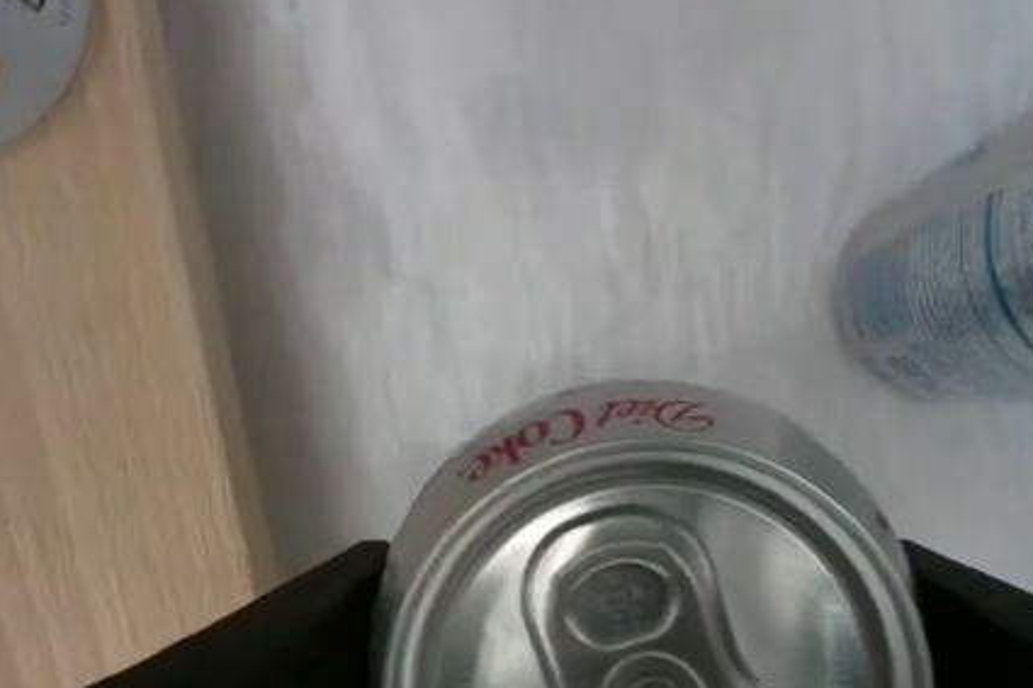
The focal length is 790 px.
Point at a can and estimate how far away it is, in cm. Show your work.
Position in the image: (652, 650)
Edges: (380, 623), (917, 623)
Size in pixels = 917 - 380 = 537 px
Physical size ~ 5.7 cm
Distance = focal length * physical size / size in pixels = 790 * 5.7 / 537 = 8.4 cm
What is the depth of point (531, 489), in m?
0.083
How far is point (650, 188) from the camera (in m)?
0.198
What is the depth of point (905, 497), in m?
0.198
